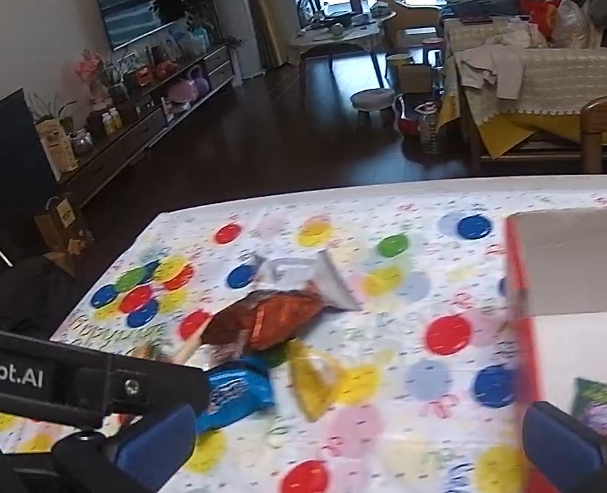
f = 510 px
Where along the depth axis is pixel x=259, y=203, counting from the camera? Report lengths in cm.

Maybe 74.7 centimeters.

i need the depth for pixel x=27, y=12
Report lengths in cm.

The camera is 254.2 centimeters from pixel x=27, y=12.

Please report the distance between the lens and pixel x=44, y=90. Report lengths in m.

2.730 meters from the camera.

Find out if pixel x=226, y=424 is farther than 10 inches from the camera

Yes.

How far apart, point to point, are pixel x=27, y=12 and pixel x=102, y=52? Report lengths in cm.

Approximately 74.9 centimeters.

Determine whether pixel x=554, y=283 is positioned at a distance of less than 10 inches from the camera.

No.

